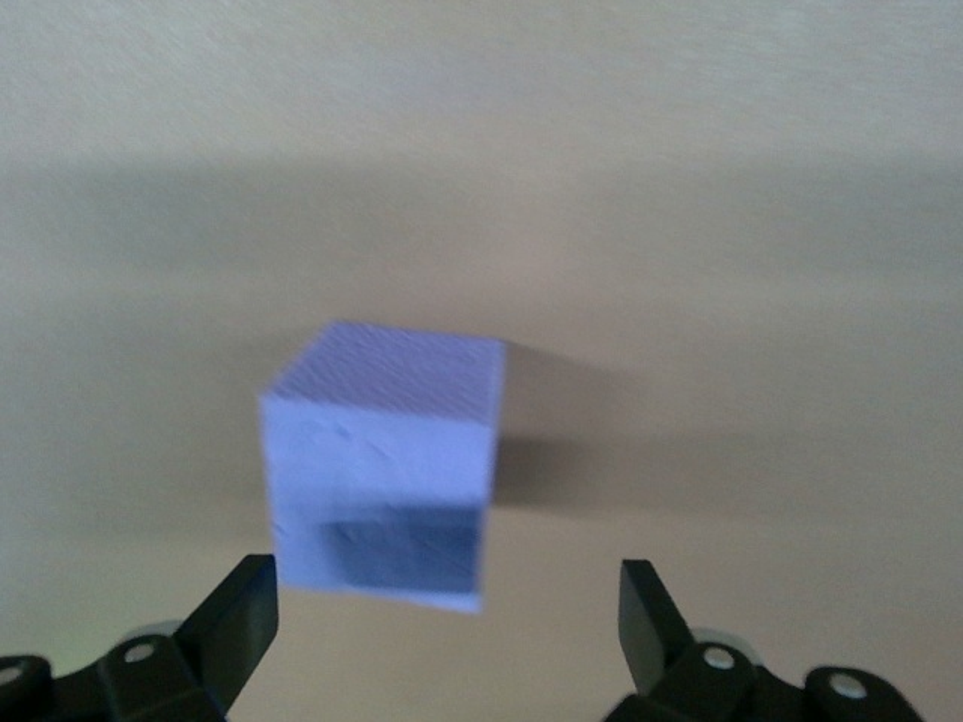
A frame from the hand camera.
Need to align with the purple block at column 385, row 468: what's my horizontal and vertical correction?
=> 1.5 cm to the left; 3.8 cm up
